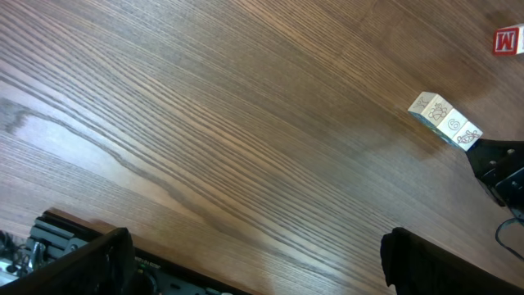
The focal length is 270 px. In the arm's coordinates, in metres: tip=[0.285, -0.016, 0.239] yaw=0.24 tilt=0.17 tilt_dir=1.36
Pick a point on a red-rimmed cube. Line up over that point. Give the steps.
Red-rimmed cube: at (508, 45)
Spot straight below the gripper: (246, 116)
Gap right in the picture ~ 0.313 m
Gap up in the picture ~ 0.087 m
Picture right, in the arm's axes = (cos(yaw), sin(yaw)) = (cos(0.24), sin(0.24)) = (0.971, 0.238)
Picture up, in the arm's axes = (-sin(yaw), cos(yaw)) = (-0.238, 0.971)
Move = gap right * picture right + gap up * picture up = 0.313 * (0.971, 0.238) + 0.087 * (-0.238, 0.971) = (0.283, 0.159) m
Target = tip + move = (0.285, -0.016) + (0.283, 0.159) = (0.568, 0.143) m
Distance to move = sqrt(0.283**2 + 0.159**2) = 0.325 m
Lined up before the move (within 0.02 m)? 0.325 >= 0.02, so no
